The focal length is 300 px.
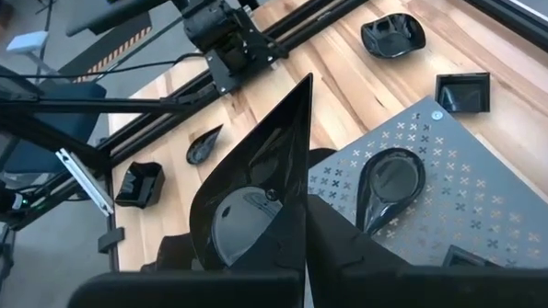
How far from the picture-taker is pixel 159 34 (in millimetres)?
2462

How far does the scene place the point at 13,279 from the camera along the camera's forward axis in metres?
1.87

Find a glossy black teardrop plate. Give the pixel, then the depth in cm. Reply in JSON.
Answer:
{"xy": [250, 182], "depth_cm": 12.0}

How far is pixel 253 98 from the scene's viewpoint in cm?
56.2

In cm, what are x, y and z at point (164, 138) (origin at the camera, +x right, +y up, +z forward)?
(-22.5, 3.2, 61.5)

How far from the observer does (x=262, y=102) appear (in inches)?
21.61

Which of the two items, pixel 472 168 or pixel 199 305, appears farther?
pixel 472 168

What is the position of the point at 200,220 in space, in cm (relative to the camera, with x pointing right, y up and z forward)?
(-3.1, -2.8, 12.5)

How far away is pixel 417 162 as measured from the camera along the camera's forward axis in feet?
0.81

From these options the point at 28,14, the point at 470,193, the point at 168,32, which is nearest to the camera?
the point at 470,193

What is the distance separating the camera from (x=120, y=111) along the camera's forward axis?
1.779 ft

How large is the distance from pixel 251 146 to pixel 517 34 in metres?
0.48

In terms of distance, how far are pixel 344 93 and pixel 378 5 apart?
19.1 cm

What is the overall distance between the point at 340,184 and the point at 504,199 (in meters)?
0.12

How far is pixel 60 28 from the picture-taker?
350.4 cm

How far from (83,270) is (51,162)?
711 millimetres

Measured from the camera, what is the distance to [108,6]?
87.1cm

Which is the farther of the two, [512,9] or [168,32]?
[168,32]
